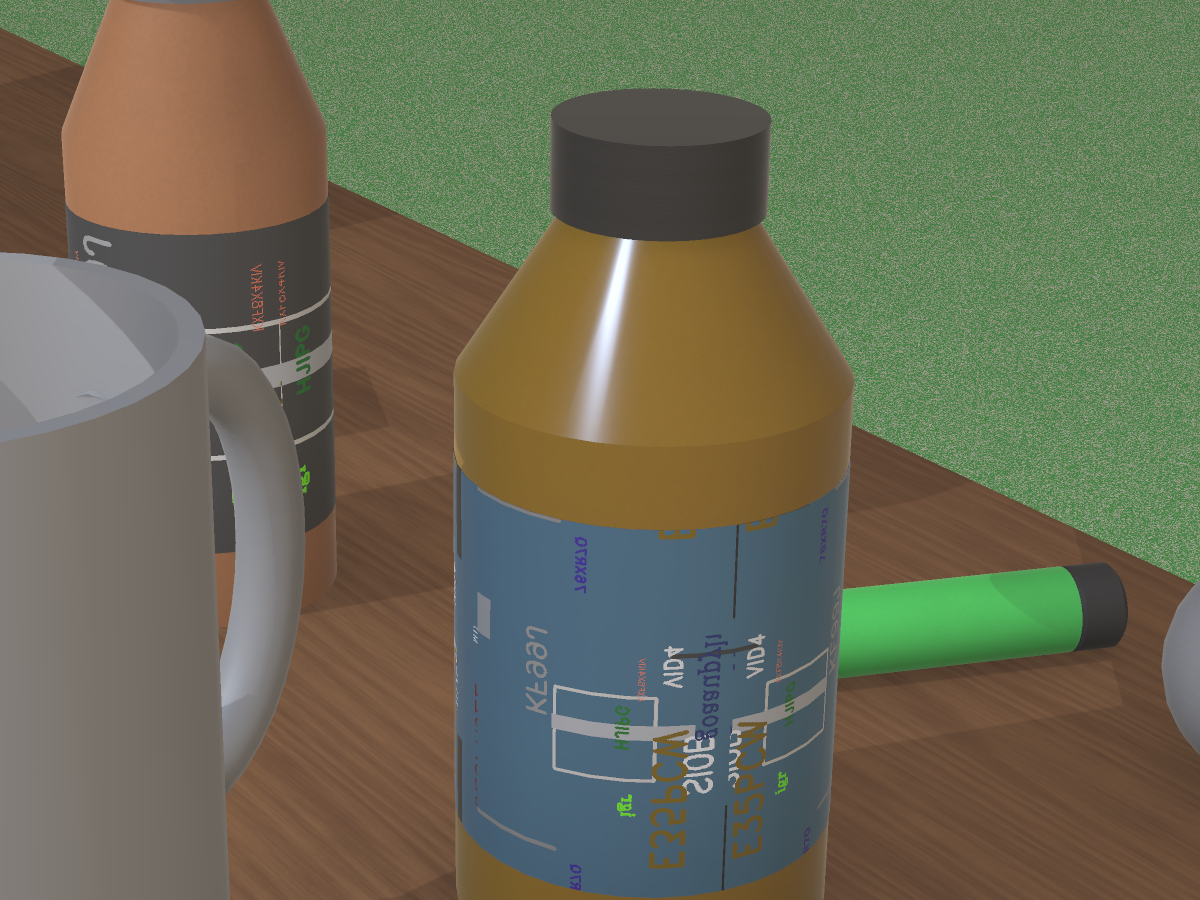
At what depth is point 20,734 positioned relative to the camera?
0.286 metres

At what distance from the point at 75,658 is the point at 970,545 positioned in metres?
0.262

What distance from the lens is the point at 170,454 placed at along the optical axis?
293 mm

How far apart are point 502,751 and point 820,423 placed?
6.6cm

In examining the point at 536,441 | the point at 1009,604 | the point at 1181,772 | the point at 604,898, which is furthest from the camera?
the point at 1009,604

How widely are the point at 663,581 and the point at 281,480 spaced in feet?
0.191

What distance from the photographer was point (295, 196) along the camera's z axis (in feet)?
1.485

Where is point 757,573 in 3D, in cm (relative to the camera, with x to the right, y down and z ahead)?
(2.1, 1.7, 34.9)

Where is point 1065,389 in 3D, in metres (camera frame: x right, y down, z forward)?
(0.496, -0.064, 2.745)

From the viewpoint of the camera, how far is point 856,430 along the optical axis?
570 millimetres

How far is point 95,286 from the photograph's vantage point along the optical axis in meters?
0.326

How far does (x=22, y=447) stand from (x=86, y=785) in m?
0.043

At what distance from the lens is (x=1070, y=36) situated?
13.961 ft

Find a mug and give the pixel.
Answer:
(132, 584)

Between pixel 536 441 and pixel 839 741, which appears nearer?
pixel 536 441

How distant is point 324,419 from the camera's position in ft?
1.562

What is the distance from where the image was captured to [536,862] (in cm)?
36.7

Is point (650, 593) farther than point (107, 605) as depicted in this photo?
Yes
